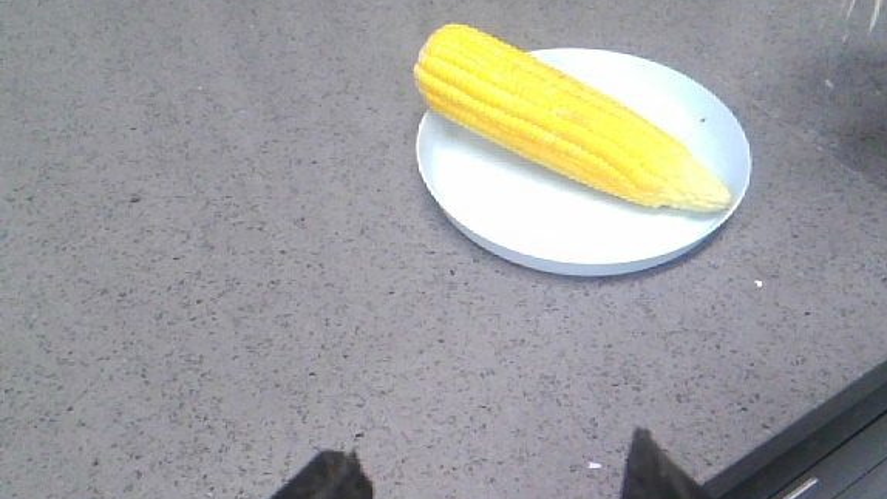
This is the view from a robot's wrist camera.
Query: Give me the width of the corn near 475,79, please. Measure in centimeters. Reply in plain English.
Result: It's about 4.5 centimeters across.
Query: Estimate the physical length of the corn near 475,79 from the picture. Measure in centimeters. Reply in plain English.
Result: I make the corn near 475,79 about 18.1 centimeters.
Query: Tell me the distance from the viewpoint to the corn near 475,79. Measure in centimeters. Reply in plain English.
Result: It's 39.9 centimeters away.
